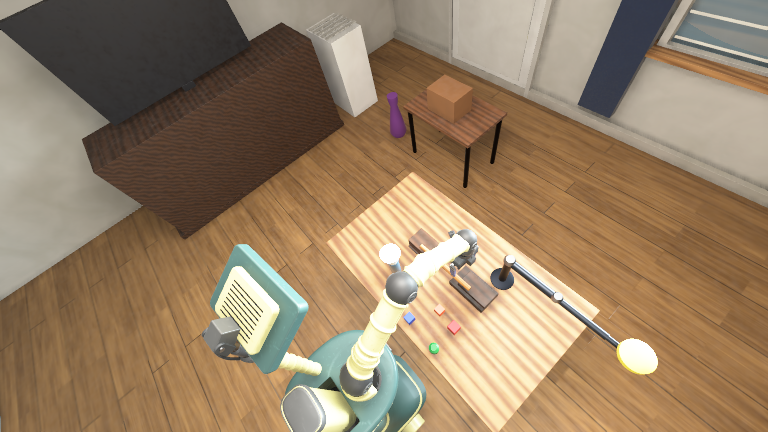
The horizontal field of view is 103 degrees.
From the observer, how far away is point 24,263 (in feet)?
9.742

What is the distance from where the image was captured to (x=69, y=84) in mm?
2086

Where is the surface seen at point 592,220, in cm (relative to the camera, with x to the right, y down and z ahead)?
(161.4, 3.5, 240.4)

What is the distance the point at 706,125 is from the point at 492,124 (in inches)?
60.02

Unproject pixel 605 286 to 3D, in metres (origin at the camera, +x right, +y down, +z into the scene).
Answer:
(1.528, 0.486, 2.143)

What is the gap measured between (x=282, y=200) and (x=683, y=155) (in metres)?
3.439

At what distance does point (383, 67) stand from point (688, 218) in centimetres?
335.9

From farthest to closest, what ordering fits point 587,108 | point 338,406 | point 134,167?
point 587,108 > point 134,167 > point 338,406

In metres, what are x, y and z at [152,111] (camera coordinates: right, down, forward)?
(-1.857, -0.838, 2.491)

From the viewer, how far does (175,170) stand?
2.566 meters

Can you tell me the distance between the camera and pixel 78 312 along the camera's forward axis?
2792mm

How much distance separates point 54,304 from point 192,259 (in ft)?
4.438

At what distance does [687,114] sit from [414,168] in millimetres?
2086

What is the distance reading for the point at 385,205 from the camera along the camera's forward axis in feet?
6.122

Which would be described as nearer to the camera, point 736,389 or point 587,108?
point 736,389

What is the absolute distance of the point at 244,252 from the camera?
74.2cm

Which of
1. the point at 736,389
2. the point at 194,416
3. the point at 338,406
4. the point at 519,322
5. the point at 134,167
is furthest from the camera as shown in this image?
the point at 134,167

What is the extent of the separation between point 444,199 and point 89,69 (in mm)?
2532

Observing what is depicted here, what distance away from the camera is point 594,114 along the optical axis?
2835mm

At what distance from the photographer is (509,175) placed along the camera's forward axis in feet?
9.026

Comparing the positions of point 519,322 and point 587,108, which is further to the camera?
point 587,108

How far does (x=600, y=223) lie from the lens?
93.74 inches

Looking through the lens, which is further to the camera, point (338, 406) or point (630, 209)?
point (630, 209)
